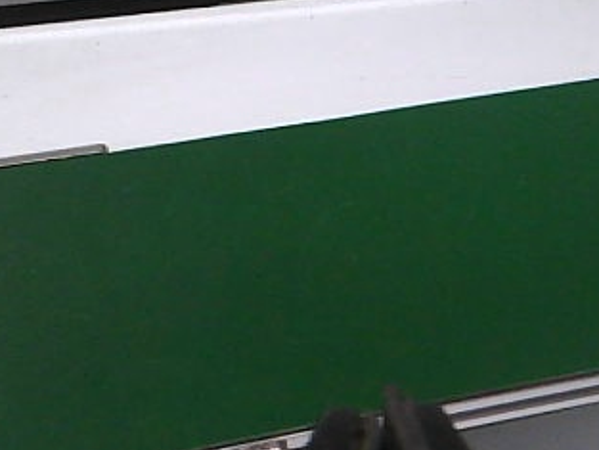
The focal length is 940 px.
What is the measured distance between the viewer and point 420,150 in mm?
400

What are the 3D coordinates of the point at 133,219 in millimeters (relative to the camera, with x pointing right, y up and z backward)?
(-66, 2, -384)

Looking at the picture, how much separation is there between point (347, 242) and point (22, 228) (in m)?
0.129

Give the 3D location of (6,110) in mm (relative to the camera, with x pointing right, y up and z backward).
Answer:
(-158, 62, -530)

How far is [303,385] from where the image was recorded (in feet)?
1.075

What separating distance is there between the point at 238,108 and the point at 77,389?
231 millimetres

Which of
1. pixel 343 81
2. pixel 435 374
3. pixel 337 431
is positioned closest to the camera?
pixel 337 431

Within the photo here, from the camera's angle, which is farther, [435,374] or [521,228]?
[521,228]

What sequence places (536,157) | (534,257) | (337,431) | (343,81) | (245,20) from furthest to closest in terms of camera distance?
(245,20)
(343,81)
(536,157)
(534,257)
(337,431)

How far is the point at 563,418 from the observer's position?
0.344m

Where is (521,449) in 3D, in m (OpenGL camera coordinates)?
(0.086, -0.087, -0.357)

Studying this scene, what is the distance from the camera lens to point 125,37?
567mm

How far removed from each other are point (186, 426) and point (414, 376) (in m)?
0.080

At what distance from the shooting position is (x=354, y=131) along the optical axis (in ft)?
1.344

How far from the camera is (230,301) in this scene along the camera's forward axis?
0.354 metres

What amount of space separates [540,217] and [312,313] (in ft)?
0.334

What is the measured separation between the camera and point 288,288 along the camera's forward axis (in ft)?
1.170

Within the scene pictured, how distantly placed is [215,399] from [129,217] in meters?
0.095

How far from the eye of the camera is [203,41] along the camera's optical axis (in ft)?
1.842

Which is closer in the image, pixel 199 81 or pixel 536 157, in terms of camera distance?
pixel 536 157

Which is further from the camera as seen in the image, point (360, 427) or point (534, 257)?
point (534, 257)

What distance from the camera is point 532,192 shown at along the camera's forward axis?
0.381m

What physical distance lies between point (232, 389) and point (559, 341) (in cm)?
11.8
